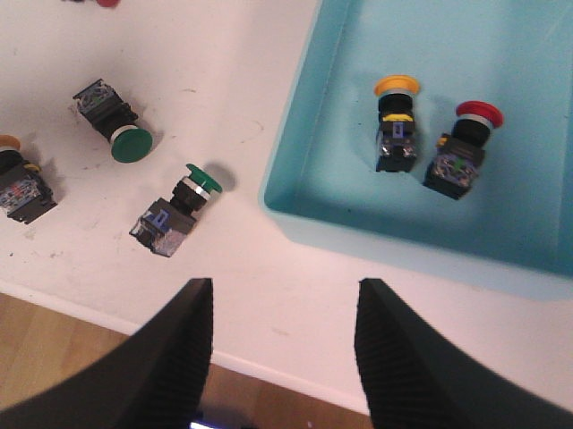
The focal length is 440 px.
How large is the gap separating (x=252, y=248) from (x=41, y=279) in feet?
0.601

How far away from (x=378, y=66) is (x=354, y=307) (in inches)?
8.85

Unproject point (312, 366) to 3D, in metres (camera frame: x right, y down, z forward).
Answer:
(0.017, 0.126, 0.343)

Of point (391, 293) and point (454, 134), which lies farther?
point (454, 134)

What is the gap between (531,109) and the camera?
392 millimetres

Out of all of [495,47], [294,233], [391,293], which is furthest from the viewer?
[495,47]

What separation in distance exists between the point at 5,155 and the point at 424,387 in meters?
0.416

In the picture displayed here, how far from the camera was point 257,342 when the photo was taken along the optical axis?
0.351 metres

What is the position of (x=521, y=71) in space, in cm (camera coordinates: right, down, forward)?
(21.2, -12.2, 40.4)

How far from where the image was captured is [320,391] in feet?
1.110

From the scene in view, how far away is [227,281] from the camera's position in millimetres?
367

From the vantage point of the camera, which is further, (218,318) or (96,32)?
(96,32)

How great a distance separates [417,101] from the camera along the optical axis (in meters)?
0.402

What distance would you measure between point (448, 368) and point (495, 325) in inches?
12.15

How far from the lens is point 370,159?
38.8cm

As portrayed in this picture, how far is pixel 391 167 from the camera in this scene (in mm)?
370

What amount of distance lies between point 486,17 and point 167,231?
35.7 cm

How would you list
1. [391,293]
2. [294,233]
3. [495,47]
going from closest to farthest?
[391,293], [294,233], [495,47]

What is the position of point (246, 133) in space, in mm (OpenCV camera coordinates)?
(-40, -67, 410)

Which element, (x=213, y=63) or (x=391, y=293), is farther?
(x=213, y=63)

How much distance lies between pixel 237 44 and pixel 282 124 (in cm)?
18.8

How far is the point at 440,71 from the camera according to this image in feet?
1.344

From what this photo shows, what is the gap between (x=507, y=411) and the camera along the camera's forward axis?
0.061 meters
